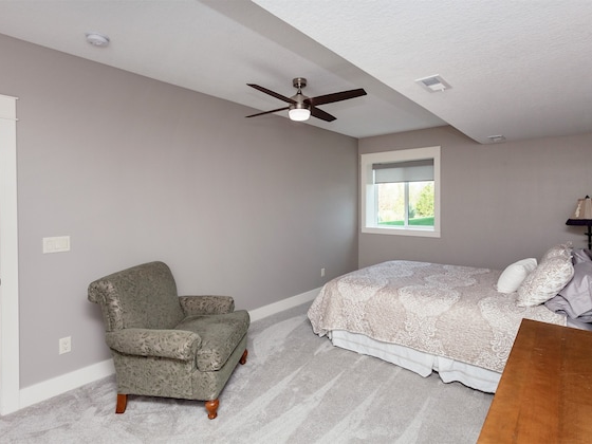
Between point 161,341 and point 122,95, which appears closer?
point 161,341

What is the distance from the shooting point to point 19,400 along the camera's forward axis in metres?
2.44

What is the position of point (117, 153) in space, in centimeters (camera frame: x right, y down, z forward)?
(-154, -59, 296)

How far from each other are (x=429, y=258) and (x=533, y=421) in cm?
451

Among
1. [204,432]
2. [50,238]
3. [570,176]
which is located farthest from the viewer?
[570,176]

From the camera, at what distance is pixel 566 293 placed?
2370 millimetres

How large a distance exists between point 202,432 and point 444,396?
175 cm

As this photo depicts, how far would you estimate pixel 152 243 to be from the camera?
3216mm

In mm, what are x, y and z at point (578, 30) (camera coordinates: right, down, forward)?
(1355, -920, 1644)

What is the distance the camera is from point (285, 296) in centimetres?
467

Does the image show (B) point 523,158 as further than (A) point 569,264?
Yes

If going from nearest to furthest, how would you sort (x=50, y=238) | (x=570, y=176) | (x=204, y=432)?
1. (x=204, y=432)
2. (x=50, y=238)
3. (x=570, y=176)

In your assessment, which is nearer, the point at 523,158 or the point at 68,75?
the point at 68,75

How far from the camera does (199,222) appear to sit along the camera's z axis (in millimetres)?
3600

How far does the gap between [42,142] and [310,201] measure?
10.5 ft

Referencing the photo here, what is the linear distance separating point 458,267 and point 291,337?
2.18 m

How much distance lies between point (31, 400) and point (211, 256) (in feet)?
6.09

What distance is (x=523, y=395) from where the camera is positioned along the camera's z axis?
1.05 meters

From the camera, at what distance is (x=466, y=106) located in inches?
112

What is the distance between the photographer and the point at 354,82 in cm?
319

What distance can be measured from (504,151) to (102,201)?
4760mm

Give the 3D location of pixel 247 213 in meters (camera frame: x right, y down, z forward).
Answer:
(-0.58, -0.11, 4.11)

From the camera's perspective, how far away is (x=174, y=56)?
2.70 meters
